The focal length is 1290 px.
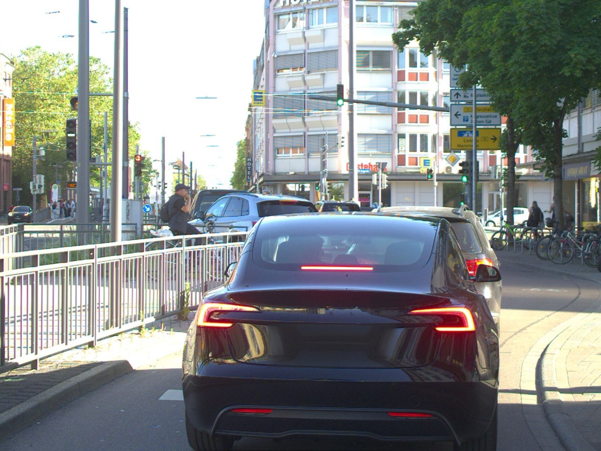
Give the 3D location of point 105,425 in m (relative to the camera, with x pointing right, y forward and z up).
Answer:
(-1.32, 8.73, -1.35)

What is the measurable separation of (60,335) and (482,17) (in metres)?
25.2

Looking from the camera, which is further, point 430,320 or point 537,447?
point 537,447

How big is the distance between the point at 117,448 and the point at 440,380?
2.24 m

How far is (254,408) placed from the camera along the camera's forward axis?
6.91m

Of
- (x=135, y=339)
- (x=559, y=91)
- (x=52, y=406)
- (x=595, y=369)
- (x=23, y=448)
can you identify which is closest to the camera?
(x=23, y=448)

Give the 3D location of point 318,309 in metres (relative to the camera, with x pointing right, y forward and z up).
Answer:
(0.10, 6.91, -0.45)

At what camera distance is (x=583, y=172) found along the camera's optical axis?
46.1 metres

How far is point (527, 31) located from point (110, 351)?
1831 centimetres

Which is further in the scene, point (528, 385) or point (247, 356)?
point (528, 385)

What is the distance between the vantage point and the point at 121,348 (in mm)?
11971

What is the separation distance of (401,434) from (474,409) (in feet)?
1.34

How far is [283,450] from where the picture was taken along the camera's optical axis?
7.17 m

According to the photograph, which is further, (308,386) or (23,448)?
(23,448)

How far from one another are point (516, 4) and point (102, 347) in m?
24.4

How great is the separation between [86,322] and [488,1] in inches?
995

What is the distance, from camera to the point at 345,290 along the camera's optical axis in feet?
22.5

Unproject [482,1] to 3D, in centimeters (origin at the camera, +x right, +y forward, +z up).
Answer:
(489, 3472, 600)

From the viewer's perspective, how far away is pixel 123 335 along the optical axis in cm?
1224

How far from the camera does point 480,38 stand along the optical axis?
111ft

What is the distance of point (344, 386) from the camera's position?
22.3ft

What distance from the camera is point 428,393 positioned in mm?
6783

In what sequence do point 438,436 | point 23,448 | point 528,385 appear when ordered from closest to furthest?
point 438,436, point 23,448, point 528,385
